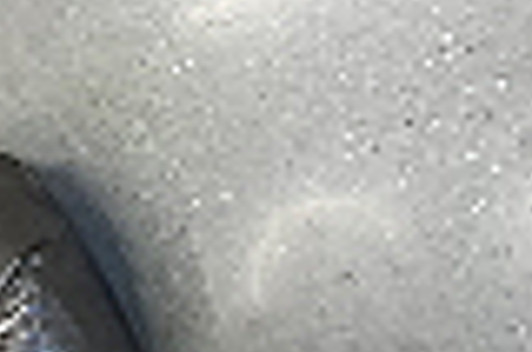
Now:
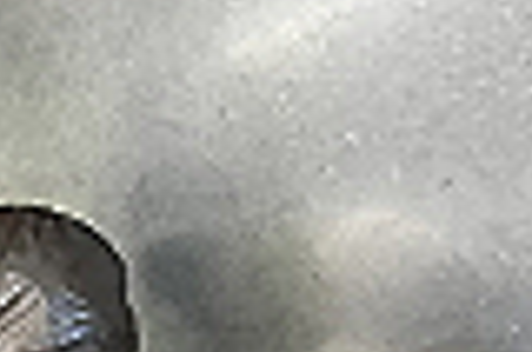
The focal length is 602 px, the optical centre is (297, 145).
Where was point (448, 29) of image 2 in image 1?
[361, 52]
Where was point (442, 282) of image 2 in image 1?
out of view
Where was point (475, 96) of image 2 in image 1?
[393, 153]
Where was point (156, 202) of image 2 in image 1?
out of view
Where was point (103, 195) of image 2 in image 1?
out of view
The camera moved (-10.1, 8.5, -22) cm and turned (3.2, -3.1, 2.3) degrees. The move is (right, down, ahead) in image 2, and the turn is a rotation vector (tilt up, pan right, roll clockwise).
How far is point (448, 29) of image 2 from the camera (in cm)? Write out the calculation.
In image 1: (361, 52)
Lens distortion: small
Without the rotation = (361, 52) rotated by (-3.2, 3.1, -2.3) degrees = (390, 82)
Parallax in x = 390 - 448 = -58 px
Pixels from centre = 390 - 297 = 93 px
Depth = (focal length × move right - pixels from centre × move ahead) / parallax = (602 × (-10.1) - 93 × (-22)) / (-58) = (-6080.2 - (-2046)) / (-58) = -4034.2 / (-58) = 69.6 cm
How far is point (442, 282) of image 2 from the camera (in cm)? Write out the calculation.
In image 1: out of view, so can't triangulate
Estimated depth ≈ 71.1 cm
